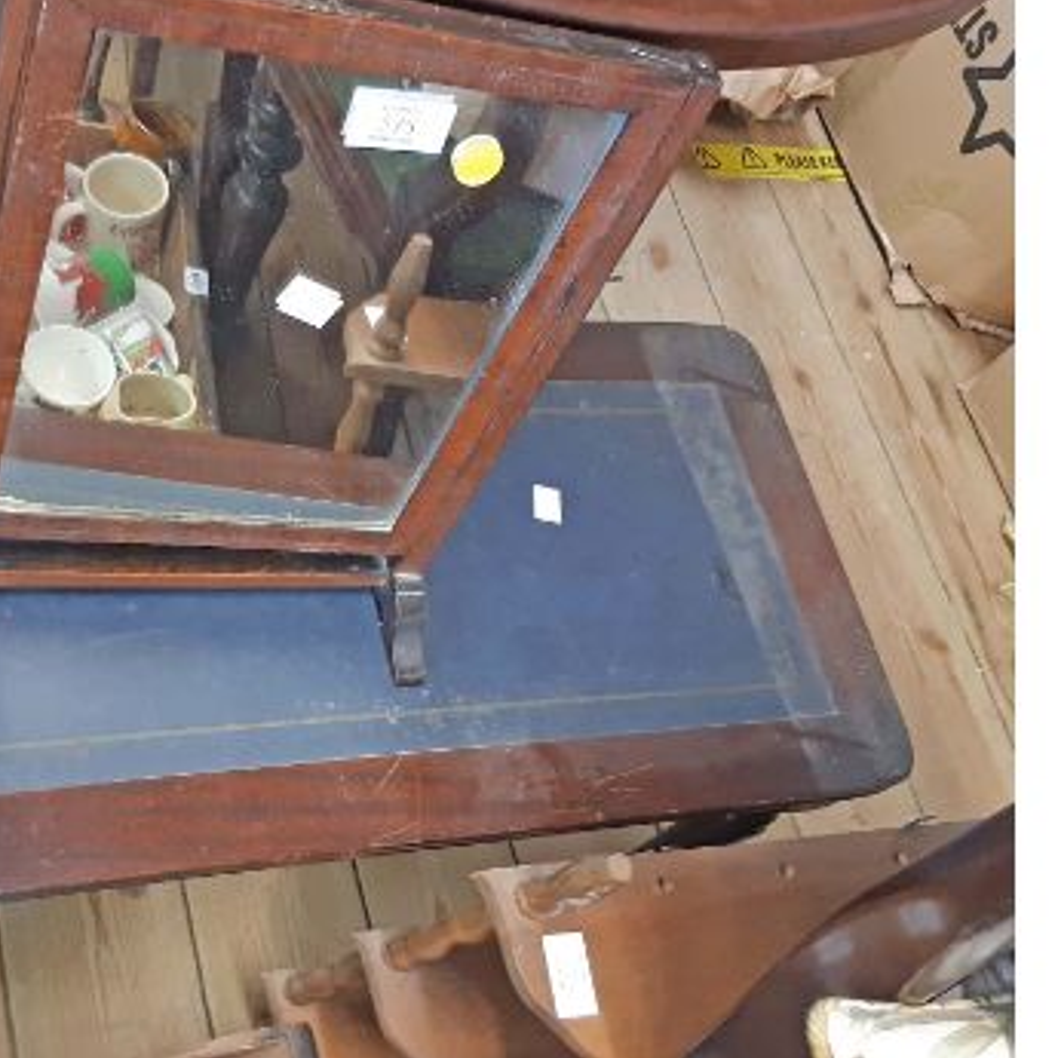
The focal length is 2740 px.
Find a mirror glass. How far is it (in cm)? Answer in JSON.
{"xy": [277, 283], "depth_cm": 179.5}
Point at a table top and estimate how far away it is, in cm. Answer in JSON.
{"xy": [295, 682], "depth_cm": 197.8}
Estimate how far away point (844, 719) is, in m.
2.11
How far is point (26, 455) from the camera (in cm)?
181.9
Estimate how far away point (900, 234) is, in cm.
296.4
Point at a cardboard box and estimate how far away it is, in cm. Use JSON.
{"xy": [939, 157], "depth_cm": 289.9}
